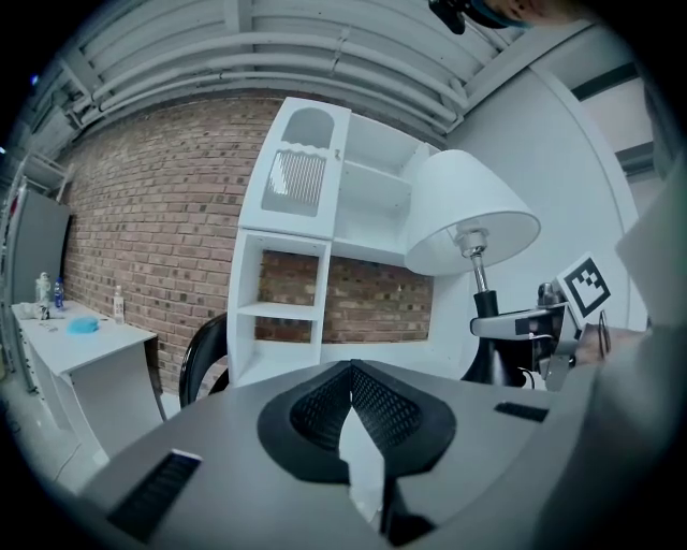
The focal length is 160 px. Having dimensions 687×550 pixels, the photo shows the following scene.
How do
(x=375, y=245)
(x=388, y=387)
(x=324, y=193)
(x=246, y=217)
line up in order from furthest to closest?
(x=375, y=245) → (x=324, y=193) → (x=246, y=217) → (x=388, y=387)

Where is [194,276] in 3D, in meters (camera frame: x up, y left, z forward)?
(0.002, 0.747, 0.634)

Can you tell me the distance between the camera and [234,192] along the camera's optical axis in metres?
0.69

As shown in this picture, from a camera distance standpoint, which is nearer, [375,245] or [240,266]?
[240,266]

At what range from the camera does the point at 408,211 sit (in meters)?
0.74

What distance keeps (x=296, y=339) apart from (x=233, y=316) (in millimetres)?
396

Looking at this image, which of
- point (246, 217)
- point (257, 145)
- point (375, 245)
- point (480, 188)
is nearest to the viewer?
point (480, 188)

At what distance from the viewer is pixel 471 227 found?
0.20m

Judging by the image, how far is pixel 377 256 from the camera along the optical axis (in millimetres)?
675

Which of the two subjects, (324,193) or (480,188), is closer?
(480,188)

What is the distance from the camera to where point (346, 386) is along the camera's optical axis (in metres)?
0.09

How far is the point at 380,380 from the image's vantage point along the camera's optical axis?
0.08 m

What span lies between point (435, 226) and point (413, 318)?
34.89 inches

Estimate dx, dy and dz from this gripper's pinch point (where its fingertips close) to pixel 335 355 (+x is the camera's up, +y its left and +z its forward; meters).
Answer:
(-0.319, 0.056, 0.619)

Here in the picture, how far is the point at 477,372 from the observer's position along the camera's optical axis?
0.557ft

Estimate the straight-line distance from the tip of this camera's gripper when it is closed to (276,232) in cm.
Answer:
45.4

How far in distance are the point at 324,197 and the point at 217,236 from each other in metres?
0.60

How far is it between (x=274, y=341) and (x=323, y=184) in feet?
2.35

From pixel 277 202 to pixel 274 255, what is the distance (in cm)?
33.3

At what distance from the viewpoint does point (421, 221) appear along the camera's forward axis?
0.20 metres

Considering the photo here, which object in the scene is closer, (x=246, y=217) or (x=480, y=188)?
(x=480, y=188)

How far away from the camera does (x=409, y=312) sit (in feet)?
3.05

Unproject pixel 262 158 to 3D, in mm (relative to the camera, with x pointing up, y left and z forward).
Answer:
(401, 280, 440)

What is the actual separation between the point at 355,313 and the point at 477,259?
68.3 centimetres

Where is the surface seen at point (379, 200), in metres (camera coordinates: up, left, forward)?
(0.390, -0.172, 0.769)

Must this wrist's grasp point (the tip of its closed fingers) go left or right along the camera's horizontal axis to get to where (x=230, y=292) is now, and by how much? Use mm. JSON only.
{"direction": "left", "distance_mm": 349}

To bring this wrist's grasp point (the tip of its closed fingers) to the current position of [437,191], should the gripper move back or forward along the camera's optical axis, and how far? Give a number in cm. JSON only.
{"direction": "forward", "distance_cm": 6.7}
